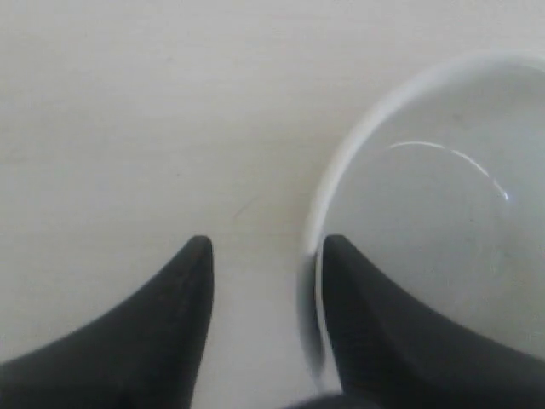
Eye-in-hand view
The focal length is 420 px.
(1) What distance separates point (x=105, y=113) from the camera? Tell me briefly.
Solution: Depth: 5.6 inches.
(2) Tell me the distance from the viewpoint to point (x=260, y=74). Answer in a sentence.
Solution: Point (x=260, y=74) sits about 6.2 inches away.
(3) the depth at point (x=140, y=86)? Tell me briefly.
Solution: Somewhere near 5.7 inches.
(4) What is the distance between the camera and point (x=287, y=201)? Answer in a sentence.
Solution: It's roughly 6.4 inches from the lens.
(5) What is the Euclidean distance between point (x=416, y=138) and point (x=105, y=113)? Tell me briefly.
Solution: Straight line: 4.3 inches.
